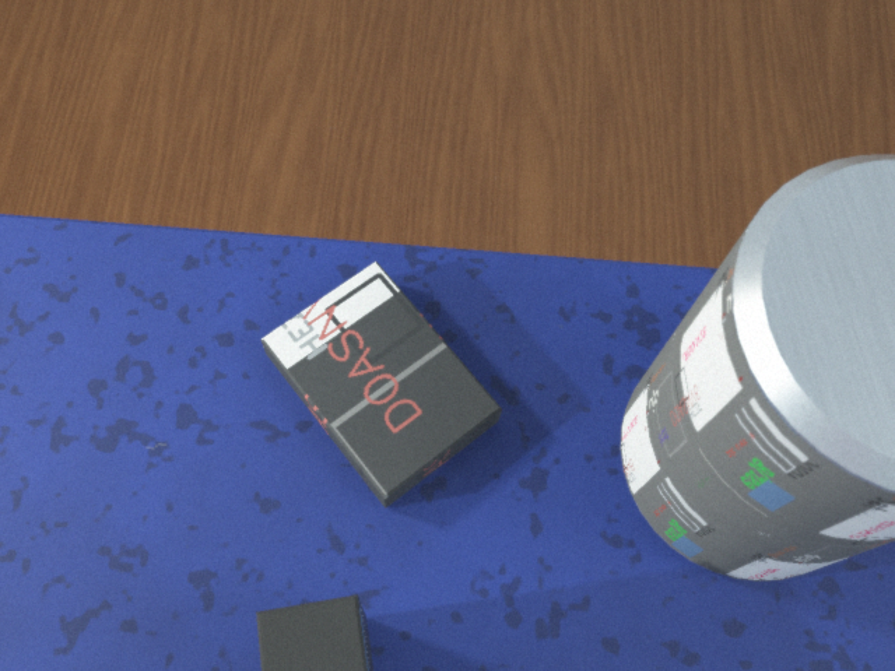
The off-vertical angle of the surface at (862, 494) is 0°.
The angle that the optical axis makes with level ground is 67°.
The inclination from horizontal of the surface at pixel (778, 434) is 90°.
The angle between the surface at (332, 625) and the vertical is 90°.
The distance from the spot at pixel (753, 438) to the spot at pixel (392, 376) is 11.4 cm.
